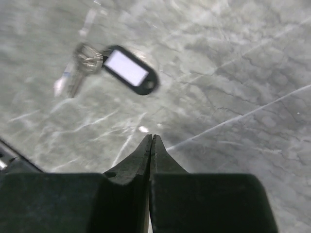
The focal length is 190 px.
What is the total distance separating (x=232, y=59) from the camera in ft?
0.424

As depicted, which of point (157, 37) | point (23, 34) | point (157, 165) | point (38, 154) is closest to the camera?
point (157, 165)

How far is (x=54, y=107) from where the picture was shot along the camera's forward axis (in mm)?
186

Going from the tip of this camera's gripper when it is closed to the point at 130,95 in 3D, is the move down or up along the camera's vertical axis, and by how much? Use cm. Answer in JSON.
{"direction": "up", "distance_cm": 3.5}

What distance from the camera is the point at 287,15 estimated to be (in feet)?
0.370

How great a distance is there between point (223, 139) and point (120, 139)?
9.2 centimetres

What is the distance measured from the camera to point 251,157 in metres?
0.152

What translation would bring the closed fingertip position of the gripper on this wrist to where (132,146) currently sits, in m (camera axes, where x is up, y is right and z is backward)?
(-0.010, -0.019, -0.029)

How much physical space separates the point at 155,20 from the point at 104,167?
5.80 inches

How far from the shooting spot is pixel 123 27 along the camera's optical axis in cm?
14.0

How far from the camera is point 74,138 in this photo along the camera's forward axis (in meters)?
0.194

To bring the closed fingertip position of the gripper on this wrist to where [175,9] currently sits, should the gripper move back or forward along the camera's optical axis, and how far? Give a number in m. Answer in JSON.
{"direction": "back", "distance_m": 0.022}

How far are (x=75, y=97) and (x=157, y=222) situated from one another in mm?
168

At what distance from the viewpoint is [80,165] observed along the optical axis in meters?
0.207

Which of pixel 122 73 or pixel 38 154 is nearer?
pixel 122 73

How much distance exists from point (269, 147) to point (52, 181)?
0.501ft

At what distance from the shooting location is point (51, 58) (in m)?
0.167

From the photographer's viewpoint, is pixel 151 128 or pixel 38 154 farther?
pixel 38 154

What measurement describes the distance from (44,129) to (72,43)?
101mm

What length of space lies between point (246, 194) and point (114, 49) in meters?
0.142

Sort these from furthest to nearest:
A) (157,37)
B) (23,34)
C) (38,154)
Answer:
(38,154) → (23,34) → (157,37)

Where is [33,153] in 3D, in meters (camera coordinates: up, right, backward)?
(-0.044, -0.146, -0.220)

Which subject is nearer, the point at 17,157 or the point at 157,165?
the point at 157,165

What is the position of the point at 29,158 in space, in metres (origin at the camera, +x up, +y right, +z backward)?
(-0.051, -0.154, -0.225)

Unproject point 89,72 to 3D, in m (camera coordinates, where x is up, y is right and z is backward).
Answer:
(0.037, -0.059, -0.162)

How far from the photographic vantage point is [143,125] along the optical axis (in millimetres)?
167

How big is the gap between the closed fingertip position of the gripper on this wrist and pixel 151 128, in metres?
0.018
